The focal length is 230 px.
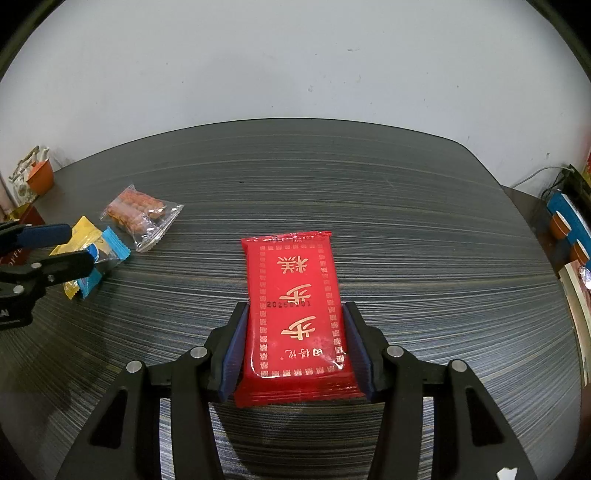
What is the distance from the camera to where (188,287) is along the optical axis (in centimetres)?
13.8

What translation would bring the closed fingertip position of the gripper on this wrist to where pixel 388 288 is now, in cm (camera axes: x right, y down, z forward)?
(6.0, -1.3, 0.7)

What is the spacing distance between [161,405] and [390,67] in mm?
461

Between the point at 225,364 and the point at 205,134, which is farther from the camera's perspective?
the point at 205,134

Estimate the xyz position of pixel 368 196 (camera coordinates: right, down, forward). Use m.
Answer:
(0.068, -0.049, 0.195)

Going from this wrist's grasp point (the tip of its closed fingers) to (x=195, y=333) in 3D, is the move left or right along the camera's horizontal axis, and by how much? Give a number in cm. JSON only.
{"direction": "left", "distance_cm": 5.9}

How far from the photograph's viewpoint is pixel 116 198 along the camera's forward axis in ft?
0.573

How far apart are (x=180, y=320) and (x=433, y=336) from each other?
0.156 meters

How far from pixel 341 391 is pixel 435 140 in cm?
40.4

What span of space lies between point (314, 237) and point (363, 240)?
4.4 centimetres

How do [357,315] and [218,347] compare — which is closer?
[218,347]

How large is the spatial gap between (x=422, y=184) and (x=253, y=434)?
26.3cm

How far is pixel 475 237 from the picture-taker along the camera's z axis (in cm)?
16.5

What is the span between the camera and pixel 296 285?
0.390 feet

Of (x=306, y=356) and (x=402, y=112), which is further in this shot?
(x=402, y=112)

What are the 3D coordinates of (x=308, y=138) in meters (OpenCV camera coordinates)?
(0.019, -0.150, 0.276)

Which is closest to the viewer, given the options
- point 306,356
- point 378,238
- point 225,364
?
point 225,364

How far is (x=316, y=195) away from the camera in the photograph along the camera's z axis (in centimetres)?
19.5

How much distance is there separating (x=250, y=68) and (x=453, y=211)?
1.122 feet

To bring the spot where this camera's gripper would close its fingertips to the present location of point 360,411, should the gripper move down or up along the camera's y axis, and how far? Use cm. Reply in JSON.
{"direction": "down", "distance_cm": 4.4}

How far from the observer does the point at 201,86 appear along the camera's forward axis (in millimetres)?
282

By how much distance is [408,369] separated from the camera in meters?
0.063

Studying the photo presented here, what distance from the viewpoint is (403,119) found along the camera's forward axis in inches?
12.22

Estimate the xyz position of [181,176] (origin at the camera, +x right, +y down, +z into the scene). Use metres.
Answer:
(-0.127, -0.084, 0.226)

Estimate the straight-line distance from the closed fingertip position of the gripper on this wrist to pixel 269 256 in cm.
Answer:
3.7

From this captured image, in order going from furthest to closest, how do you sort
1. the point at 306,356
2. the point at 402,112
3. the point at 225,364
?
the point at 402,112 → the point at 306,356 → the point at 225,364

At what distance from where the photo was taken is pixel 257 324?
10.5 centimetres
